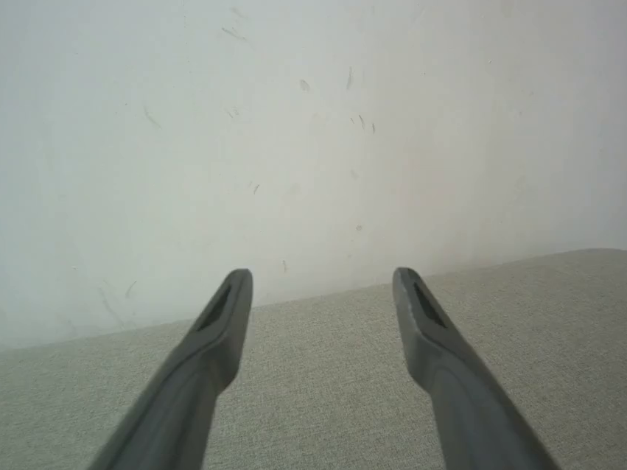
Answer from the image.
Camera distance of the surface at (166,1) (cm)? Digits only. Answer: 40.2
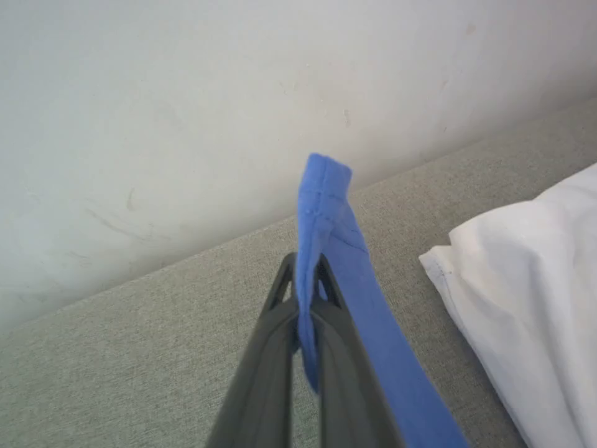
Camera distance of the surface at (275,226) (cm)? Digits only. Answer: 26.6
